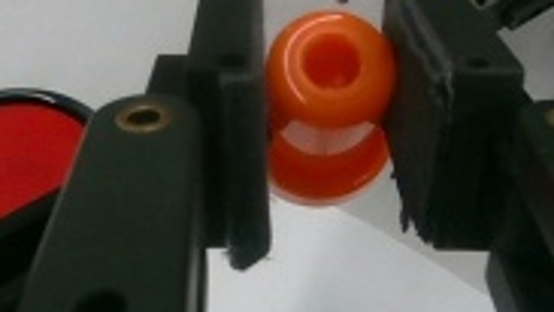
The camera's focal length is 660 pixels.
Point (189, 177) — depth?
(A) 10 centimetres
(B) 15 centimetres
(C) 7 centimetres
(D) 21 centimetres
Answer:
(C) 7 centimetres
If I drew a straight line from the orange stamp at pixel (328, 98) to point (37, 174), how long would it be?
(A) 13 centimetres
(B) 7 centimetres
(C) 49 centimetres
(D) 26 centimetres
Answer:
(A) 13 centimetres
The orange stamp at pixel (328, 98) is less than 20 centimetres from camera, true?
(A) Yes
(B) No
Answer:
(A) Yes
